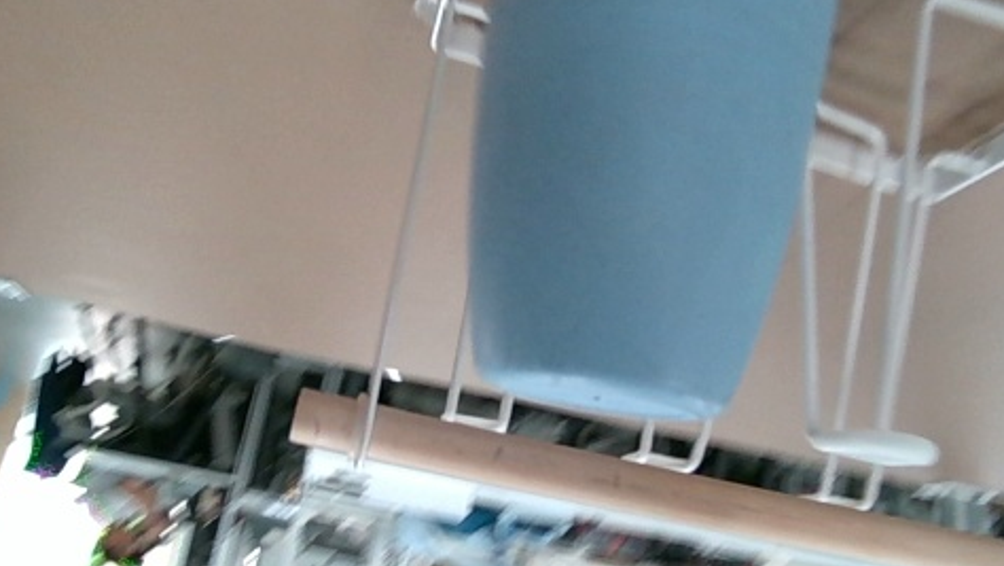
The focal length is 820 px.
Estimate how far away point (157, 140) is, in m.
0.458
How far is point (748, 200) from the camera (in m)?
0.159
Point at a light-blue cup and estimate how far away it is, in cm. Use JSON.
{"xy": [653, 138], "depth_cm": 15.4}
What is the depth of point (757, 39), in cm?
15.9
